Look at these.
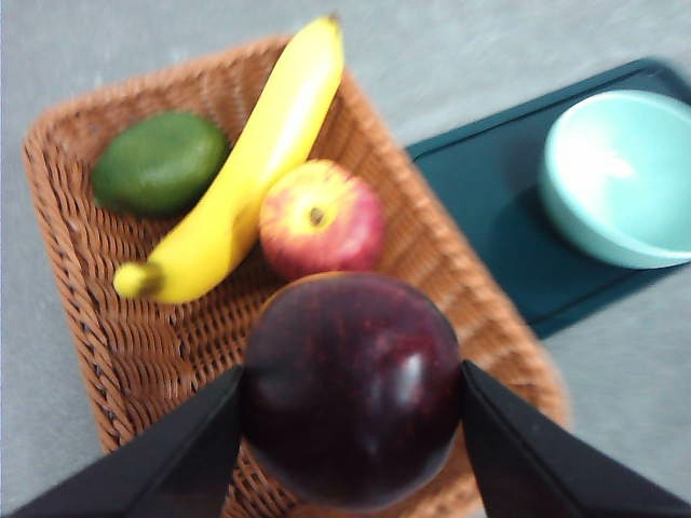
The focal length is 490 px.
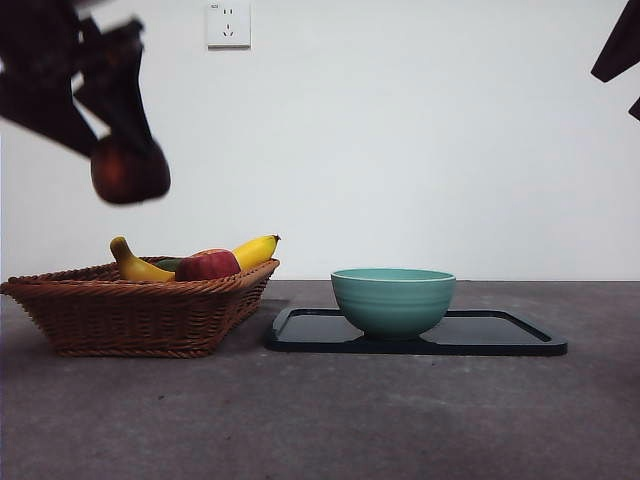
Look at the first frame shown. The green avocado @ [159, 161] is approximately 2 in in width.
